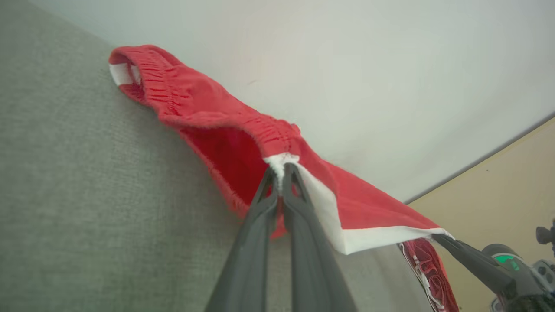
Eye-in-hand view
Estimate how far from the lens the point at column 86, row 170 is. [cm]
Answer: 10.9
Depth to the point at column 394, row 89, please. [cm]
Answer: 57.1
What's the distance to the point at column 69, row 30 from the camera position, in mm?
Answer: 169
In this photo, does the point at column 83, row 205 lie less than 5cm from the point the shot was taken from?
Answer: no
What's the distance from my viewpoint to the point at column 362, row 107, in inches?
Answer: 23.2
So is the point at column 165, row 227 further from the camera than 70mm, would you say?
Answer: yes
